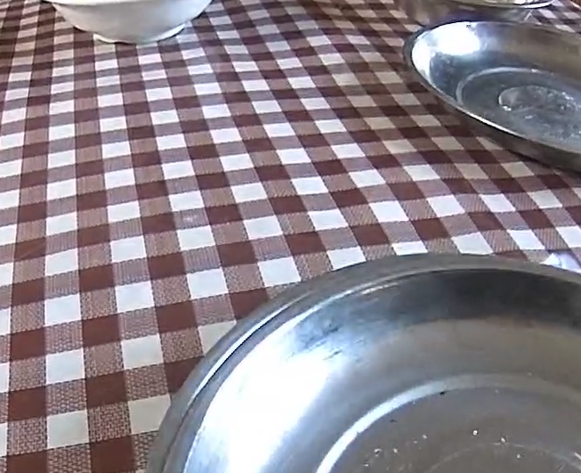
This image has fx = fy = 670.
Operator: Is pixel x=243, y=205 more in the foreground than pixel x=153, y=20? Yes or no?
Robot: yes
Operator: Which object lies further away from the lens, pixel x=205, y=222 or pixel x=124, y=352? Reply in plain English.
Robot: Probably pixel x=205, y=222.
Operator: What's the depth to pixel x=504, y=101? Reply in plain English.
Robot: 429 mm.
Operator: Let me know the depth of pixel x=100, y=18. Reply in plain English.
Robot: 433 mm from the camera.
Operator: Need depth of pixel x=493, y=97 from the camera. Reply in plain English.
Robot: Roughly 434 mm.
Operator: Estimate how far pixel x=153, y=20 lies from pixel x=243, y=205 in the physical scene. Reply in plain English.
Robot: Just about 202 mm.
